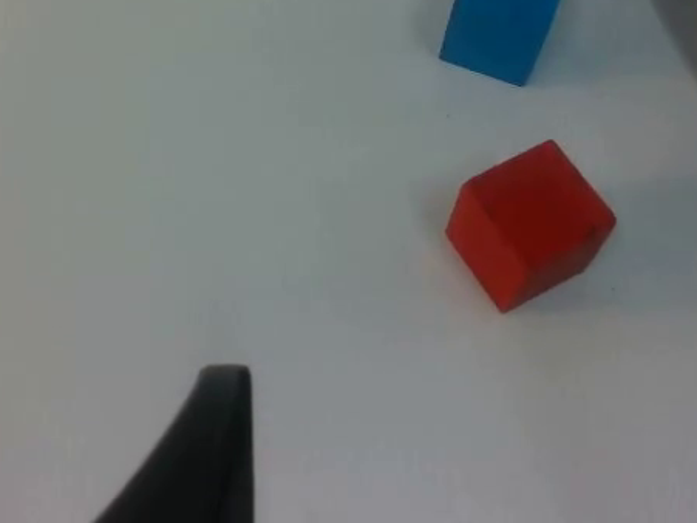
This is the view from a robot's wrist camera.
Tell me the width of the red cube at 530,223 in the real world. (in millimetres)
67 mm
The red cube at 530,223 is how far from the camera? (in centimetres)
40.9 cm
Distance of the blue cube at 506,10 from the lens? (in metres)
0.476 m
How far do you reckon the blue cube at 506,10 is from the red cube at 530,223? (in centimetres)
12.3 cm
